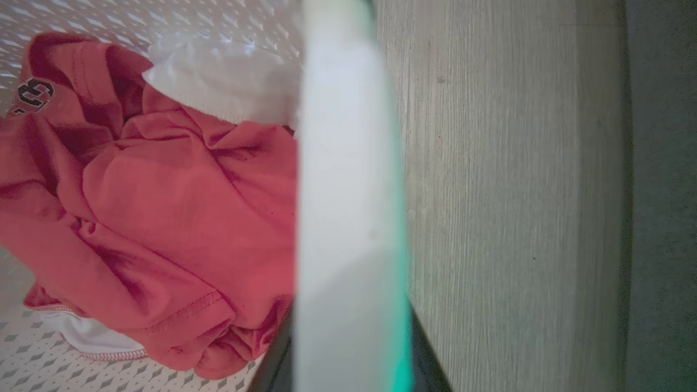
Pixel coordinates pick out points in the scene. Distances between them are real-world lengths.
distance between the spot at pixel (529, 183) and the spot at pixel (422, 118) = 10.3 cm
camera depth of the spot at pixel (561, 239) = 22.2 cm
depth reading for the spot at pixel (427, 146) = 23.5 cm
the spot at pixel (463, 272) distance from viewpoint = 22.8 cm
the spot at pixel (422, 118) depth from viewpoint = 23.7 cm
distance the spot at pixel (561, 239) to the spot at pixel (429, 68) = 18.6 cm
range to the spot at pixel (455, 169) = 22.9 cm
